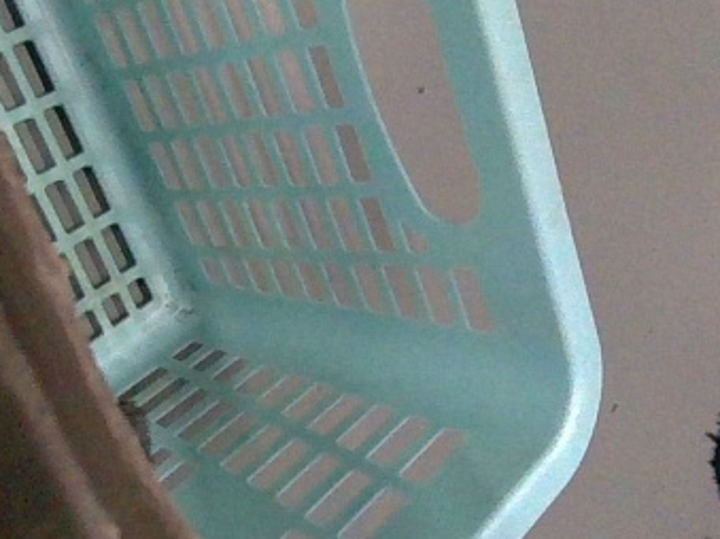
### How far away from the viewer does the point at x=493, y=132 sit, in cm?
25

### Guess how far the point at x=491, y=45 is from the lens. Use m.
0.23

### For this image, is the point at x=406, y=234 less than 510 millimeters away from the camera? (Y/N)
Y

